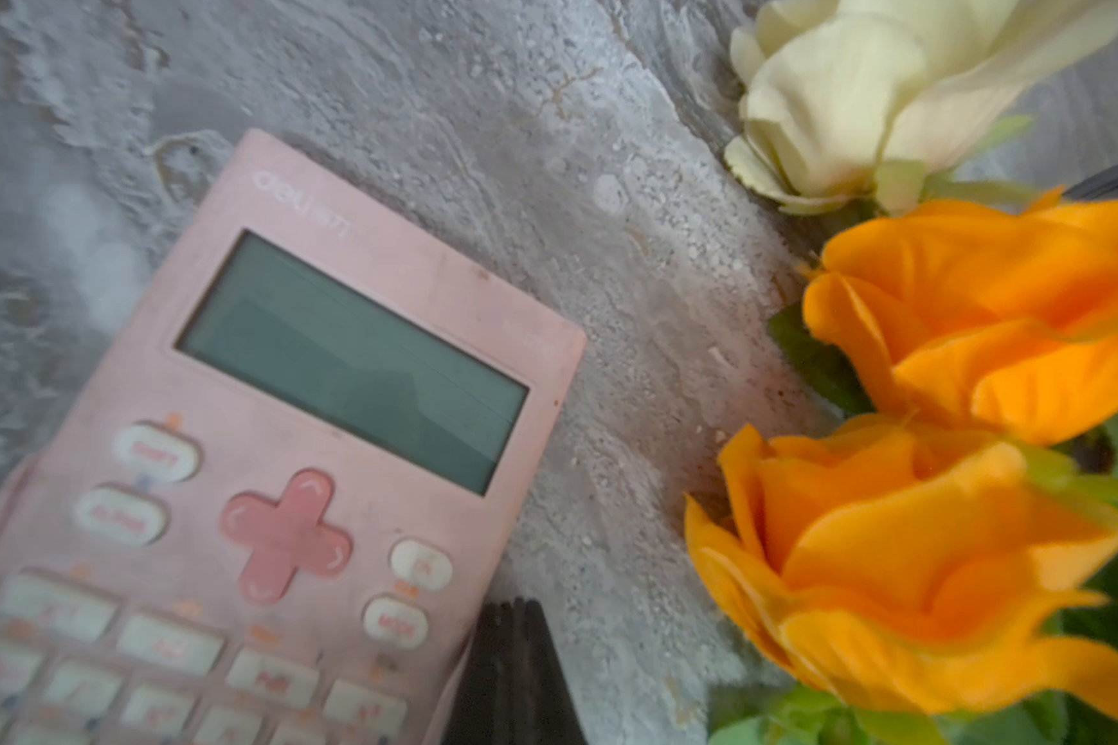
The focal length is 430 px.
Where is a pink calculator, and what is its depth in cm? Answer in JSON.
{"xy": [278, 446], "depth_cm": 7.6}
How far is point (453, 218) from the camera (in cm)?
10.3
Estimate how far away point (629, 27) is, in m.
0.122
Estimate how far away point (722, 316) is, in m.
0.125
